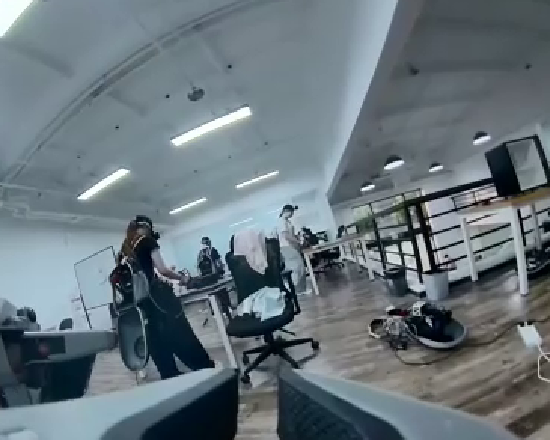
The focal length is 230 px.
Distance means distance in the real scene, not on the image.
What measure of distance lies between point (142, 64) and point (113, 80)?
42.7 cm

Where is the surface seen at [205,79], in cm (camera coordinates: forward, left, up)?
(329.3, 104.5, 226.1)

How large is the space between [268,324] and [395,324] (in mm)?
995

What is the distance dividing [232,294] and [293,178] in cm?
470.4

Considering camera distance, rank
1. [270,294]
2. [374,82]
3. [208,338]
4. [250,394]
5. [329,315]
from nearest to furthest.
[250,394]
[270,294]
[374,82]
[329,315]
[208,338]

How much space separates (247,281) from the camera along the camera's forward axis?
1979mm

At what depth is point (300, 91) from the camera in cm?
431.6

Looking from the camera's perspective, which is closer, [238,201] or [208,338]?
[208,338]

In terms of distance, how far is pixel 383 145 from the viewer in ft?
19.533

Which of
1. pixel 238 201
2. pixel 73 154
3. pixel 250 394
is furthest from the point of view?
pixel 238 201

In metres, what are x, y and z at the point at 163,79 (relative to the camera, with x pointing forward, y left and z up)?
(2.950, 1.590, 2.146)

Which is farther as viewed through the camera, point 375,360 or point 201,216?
point 201,216

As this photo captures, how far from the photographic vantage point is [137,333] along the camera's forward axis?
1.332m

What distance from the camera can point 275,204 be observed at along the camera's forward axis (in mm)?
6084

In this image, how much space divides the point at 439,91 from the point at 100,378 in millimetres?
7499

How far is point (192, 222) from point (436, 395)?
6.388 meters

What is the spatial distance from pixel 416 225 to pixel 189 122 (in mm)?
4234

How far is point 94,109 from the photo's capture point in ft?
9.186

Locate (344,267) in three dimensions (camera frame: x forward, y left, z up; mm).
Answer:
(5496, -1749, -1158)

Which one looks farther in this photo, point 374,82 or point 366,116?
point 366,116

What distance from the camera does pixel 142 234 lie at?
166.0 centimetres

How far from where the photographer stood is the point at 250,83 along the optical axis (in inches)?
147.59

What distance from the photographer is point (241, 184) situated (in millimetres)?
6228
